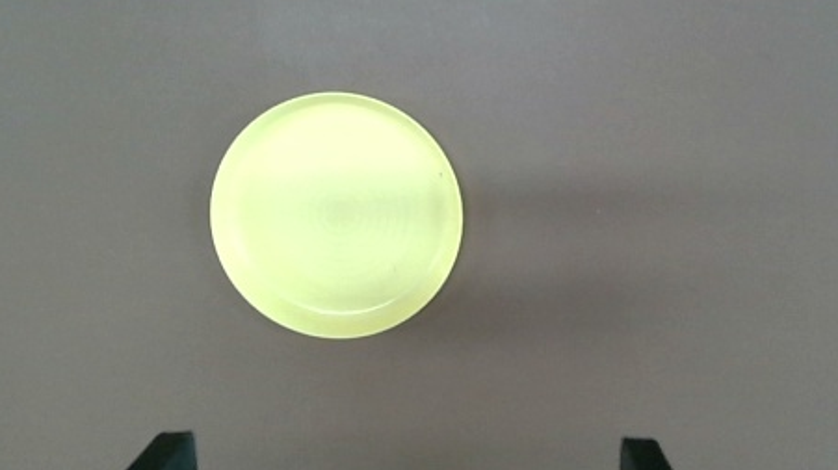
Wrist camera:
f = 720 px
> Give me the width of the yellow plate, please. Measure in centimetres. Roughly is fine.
19 centimetres
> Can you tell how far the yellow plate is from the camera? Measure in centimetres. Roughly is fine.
54 centimetres
